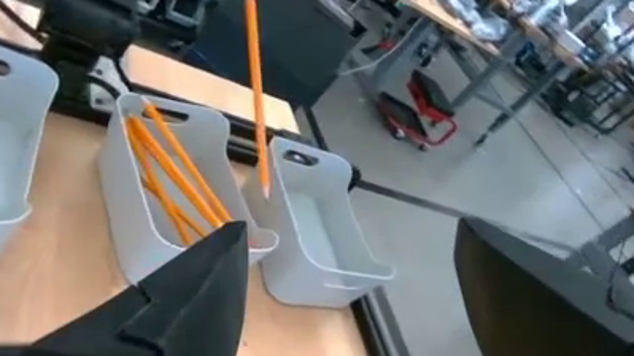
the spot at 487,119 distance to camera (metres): 4.70
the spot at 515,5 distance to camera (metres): 3.57
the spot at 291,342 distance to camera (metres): 0.55
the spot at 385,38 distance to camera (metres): 4.20
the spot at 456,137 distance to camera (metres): 4.07
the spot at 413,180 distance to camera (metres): 3.09
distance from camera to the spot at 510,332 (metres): 0.08
